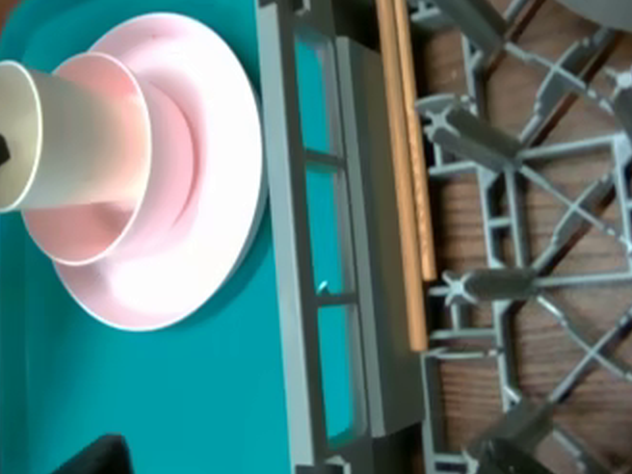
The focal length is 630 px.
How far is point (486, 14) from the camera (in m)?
0.237
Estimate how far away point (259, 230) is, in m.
0.344
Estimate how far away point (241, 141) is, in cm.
34.4
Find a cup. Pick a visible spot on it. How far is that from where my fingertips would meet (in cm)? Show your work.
Where the fingertips would meet: at (299, 469), depth ≈ 9.5 cm
Cup: at (72, 128), depth ≈ 30.5 cm
Ahead = object depth − fingertip depth = 30.5 − 9.5 = 21.0 cm
Right of the fingertips ≈ -11.2 cm
Down from the fingertips ≈ -9.0 cm
Distance = √(ahead² + right² + down²) = √(21.0² + (-11.2)² + (-9.0)²) = 25.4 cm
